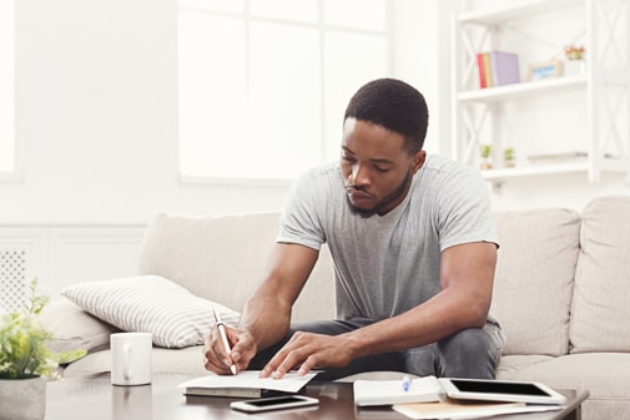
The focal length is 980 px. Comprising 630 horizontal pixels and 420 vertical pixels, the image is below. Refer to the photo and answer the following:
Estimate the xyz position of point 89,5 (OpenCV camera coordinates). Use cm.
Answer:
(-95, -86, 418)

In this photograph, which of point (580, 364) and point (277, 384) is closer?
point (277, 384)

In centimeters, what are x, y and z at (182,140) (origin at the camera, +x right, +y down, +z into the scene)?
(-61, -32, 459)

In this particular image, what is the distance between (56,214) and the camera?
408 cm

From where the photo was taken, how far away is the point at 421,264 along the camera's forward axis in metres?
2.21

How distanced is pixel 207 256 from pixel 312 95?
83.4 inches

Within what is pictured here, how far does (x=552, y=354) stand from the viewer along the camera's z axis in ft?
8.20

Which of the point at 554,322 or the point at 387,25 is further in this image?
the point at 387,25

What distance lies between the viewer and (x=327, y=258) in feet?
9.38

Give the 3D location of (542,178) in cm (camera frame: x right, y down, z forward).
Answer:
(112, -15, 483)

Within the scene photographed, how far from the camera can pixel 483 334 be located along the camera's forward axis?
200cm

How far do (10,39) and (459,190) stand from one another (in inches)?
99.1

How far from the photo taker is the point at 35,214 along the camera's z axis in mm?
4027

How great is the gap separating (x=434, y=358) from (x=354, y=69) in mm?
3231

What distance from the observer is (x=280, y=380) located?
1.69 m

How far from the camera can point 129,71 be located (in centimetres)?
428

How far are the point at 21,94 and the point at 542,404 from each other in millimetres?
3085

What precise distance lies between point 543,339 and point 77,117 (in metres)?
2.38

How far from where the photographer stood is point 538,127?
4.87 m

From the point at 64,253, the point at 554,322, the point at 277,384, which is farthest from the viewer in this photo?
the point at 64,253

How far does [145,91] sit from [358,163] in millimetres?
2436

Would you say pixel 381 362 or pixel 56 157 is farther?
pixel 56 157

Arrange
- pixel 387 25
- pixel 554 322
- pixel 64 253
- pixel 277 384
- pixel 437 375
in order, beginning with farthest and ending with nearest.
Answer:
pixel 387 25 → pixel 64 253 → pixel 554 322 → pixel 437 375 → pixel 277 384
